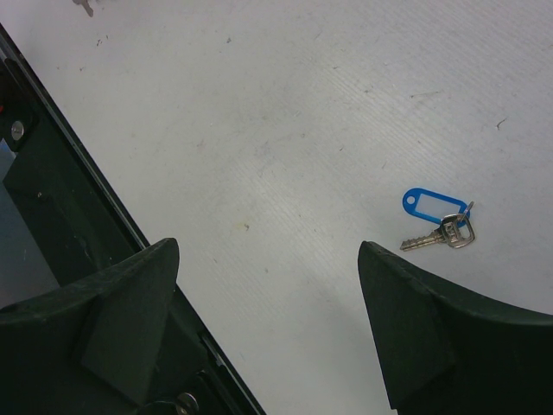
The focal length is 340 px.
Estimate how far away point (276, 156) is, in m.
0.318
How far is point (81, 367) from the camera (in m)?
0.073
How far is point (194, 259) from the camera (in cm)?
35.7
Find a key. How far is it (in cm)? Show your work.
Pixel: (448, 233)
Opposite edges: (401, 244), (471, 227)
Apparent size = sqrt((471 - 401)^2 + (244 - 227)^2) = 72 px
Physical size ≈ 5.1 cm
Distance from the camera = focal length * physical size / apparent size = 340 * 5.1 / 72 = 24.1 cm
